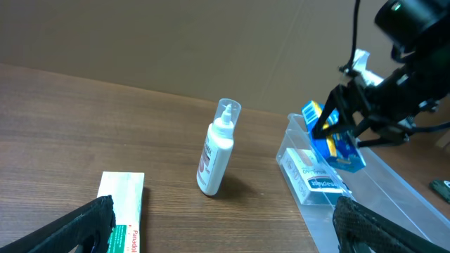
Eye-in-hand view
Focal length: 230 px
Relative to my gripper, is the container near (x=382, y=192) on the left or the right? right
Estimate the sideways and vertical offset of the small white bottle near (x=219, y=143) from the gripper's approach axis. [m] 0.007 metres left, 0.072 metres down
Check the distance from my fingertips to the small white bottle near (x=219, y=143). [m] 0.193 metres
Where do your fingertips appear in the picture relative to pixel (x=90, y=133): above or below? below
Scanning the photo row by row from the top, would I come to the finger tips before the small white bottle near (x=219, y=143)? no
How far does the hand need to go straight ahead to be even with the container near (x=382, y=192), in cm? 20.3 centimetres
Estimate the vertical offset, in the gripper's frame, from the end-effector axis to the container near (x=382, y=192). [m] 0.175 metres down
